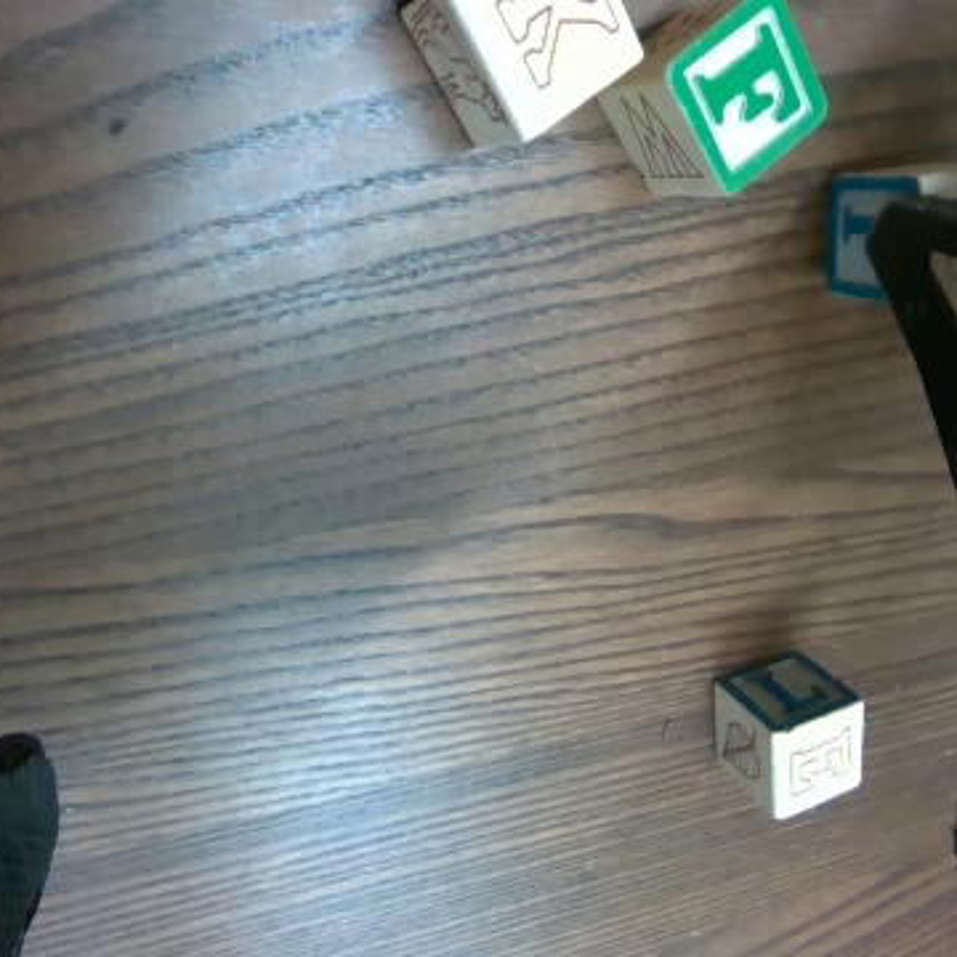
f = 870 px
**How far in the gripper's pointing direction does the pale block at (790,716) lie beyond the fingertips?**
Around 0.111 meters forward.

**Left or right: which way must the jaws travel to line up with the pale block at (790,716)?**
Right.

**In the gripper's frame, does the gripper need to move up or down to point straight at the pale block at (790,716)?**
Shift down.

